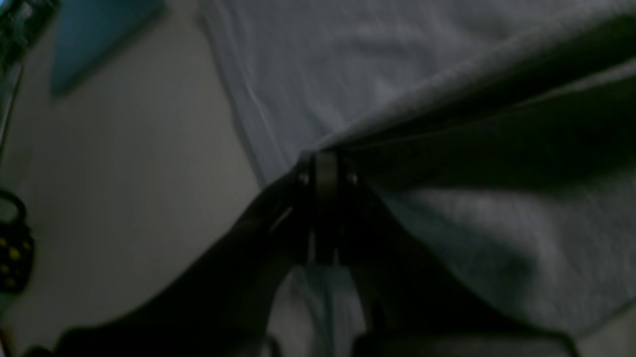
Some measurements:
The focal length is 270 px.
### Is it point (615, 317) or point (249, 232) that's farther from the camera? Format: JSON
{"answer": "point (615, 317)"}

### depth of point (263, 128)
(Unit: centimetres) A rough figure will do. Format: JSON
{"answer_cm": 21}

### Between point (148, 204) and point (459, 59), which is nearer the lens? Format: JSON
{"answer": "point (459, 59)"}

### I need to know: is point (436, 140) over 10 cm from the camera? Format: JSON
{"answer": true}

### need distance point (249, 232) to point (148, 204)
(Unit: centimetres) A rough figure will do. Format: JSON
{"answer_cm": 23}

